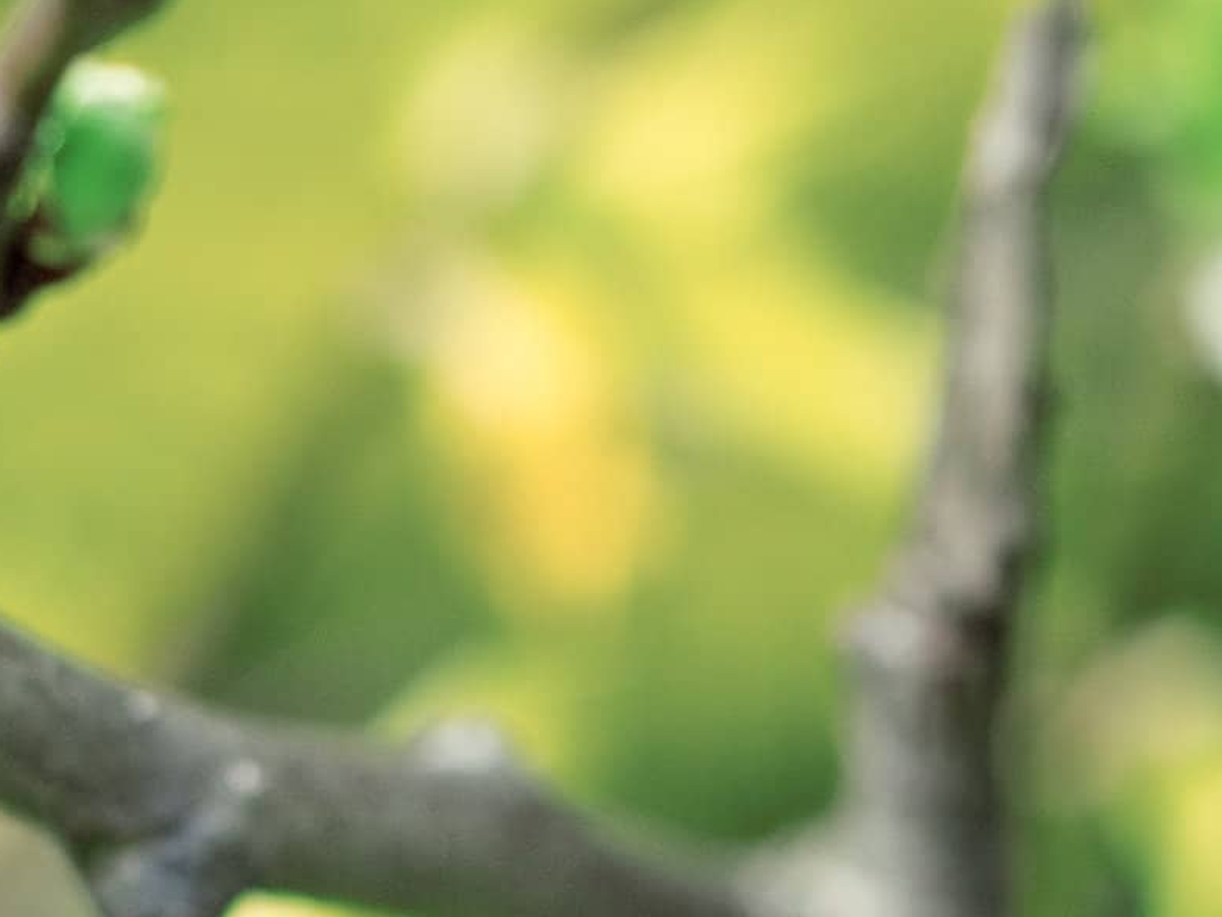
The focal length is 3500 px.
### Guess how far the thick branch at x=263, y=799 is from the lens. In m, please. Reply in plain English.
I'd estimate 0.231 m.

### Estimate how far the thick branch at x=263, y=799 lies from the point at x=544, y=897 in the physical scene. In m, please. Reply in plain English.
Best guess: 0.032 m.

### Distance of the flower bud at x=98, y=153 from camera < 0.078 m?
no

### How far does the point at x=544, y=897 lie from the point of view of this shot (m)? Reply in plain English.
Roughly 0.254 m from the viewpoint.

